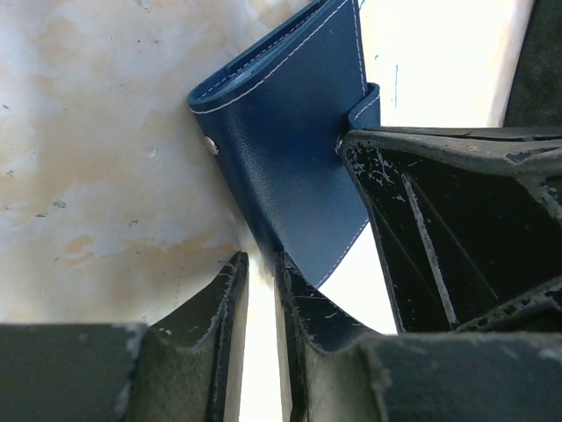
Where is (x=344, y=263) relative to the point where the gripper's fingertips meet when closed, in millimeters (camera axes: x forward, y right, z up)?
(76, 46, -11)

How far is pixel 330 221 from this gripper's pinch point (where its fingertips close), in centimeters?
3.8

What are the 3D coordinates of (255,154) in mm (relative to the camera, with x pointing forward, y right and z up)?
(123, -8, 18)

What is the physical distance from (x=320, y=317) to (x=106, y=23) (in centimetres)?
8.5

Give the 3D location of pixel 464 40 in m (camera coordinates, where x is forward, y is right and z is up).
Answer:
(0.258, 0.122, 0.113)

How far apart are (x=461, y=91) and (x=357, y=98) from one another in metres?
0.172

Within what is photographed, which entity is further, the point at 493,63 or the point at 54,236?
the point at 493,63

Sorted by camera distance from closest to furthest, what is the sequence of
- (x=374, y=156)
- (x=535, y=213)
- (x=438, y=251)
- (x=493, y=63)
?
(x=535, y=213) < (x=438, y=251) < (x=374, y=156) < (x=493, y=63)

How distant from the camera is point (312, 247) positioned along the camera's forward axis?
0.535 ft

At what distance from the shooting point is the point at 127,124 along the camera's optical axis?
100mm

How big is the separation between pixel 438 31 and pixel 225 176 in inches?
6.88

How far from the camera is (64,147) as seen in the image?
89mm

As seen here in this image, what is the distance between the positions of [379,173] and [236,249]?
0.061m

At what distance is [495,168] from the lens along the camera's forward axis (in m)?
0.082

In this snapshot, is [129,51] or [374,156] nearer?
[129,51]

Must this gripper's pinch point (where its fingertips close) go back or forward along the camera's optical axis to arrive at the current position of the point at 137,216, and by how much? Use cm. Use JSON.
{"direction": "back", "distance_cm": 3.9}

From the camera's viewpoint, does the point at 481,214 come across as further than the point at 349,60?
No

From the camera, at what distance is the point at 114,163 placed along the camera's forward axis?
0.100 m

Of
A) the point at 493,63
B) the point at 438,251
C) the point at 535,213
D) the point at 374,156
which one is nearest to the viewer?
the point at 535,213

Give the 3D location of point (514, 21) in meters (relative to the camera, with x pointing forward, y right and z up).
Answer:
(0.329, 0.196, 0.160)

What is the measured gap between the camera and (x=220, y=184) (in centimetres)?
13.2

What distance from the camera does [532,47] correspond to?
36.0 centimetres

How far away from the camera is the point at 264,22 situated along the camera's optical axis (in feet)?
0.410

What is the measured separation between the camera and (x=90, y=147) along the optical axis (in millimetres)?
94

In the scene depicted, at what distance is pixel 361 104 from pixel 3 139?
0.124 m

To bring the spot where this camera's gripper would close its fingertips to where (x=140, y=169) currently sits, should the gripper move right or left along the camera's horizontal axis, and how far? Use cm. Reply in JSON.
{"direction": "left", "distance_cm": 3.1}

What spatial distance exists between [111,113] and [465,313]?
4.11 inches
